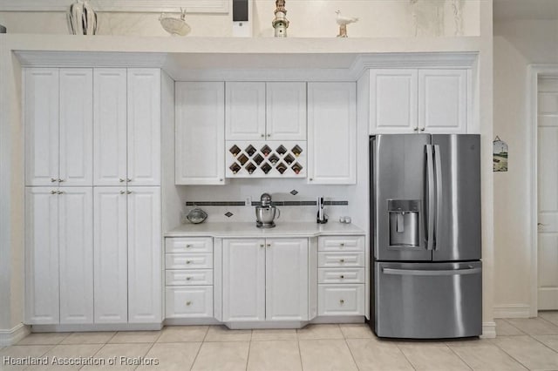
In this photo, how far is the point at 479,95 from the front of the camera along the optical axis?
9.39 ft

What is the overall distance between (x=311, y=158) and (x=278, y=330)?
66.0 inches

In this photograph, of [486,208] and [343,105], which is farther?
[343,105]

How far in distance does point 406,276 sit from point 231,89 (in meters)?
2.41

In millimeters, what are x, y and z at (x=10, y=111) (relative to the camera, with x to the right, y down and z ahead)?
(-2271, -632, 2797)

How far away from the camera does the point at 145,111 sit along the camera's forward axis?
9.65 feet

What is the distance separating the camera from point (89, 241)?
9.49 feet

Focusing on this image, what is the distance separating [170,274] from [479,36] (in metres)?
3.44

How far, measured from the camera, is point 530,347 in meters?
2.68

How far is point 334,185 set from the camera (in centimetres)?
365

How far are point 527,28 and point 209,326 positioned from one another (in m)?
4.26

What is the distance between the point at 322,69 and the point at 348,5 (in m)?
0.82

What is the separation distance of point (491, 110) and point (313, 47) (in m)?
1.64

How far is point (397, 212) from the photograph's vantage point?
9.11 ft

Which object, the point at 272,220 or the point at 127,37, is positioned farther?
the point at 272,220

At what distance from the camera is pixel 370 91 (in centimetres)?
293

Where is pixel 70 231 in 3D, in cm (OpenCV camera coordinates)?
(-183, 40, 289)

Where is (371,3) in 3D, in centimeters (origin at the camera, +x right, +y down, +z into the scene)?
(97, -190, 345)

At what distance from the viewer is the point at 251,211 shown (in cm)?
370

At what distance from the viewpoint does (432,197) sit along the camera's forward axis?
8.89 feet
